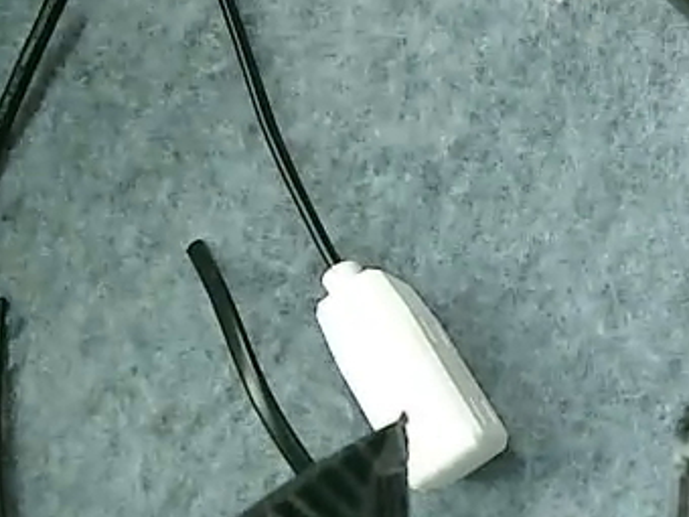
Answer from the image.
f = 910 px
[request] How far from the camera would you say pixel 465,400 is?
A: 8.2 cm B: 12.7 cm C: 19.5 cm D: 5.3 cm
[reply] C
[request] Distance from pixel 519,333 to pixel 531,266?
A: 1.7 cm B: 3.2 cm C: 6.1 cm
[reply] A
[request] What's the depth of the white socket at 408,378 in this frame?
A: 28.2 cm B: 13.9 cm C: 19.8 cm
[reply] C
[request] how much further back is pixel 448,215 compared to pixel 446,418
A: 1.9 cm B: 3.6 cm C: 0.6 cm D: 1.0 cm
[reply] B
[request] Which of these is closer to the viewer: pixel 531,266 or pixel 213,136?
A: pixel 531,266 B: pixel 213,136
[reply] A
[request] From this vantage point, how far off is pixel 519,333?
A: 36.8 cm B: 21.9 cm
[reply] B
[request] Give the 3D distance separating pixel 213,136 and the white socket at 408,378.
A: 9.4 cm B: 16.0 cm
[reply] A
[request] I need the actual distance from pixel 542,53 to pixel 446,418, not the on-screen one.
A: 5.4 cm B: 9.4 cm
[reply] B
